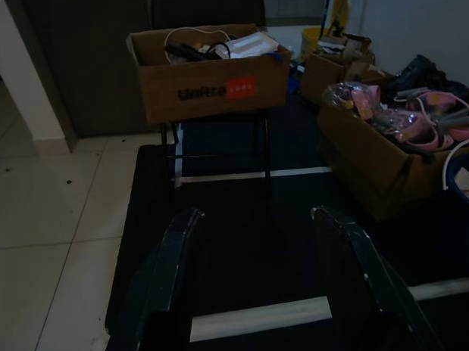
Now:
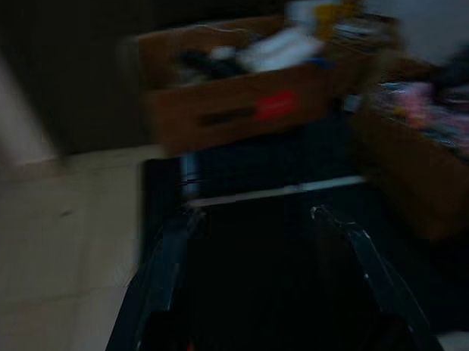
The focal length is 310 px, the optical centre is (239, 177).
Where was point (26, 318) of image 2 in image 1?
[28, 257]
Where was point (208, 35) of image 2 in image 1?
[196, 36]
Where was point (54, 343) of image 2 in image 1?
[49, 276]
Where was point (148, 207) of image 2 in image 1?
[139, 181]
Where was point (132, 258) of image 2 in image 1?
[121, 217]
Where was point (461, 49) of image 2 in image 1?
[409, 61]
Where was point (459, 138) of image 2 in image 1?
[395, 127]
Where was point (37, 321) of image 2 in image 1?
[37, 259]
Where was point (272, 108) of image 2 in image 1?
[239, 91]
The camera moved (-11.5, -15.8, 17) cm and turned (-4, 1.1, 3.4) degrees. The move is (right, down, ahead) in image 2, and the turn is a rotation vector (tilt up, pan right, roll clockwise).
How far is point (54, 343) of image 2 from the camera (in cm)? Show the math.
Same point in image 1: (49, 276)
Lens distortion: small
Corrected for the turn = (49, 276) rotated by (4, -1.1, -3.4) degrees = (50, 265)
Disparity in y = 265 - 343 = -78 px
Pixels from centre = 265 - 177 = 88 px
Depth = (focal length · move down - pixels from centre · move ahead) / disparity = (310 · (-15.8) - 88 · 17) / (-78) = (-4898 - 1496) / (-78) = -6394 / (-78) = 82.0 cm
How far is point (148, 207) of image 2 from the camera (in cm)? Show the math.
Same point in image 1: (139, 181)
Lens distortion: small
Corrected for the turn = (139, 181) rotated by (4, -1.1, -3.4) degrees = (132, 165)
Disparity in y = 165 - 207 = -42 px
Pixels from centre = 165 - 177 = -12 px
Depth = (focal length · move down - pixels from centre · move ahead) / disparity = (310 · (-15.8) - (-12) · 17) / (-42) = (-4898 - (-204)) / (-42) = -4694 / (-42) = 111.8 cm
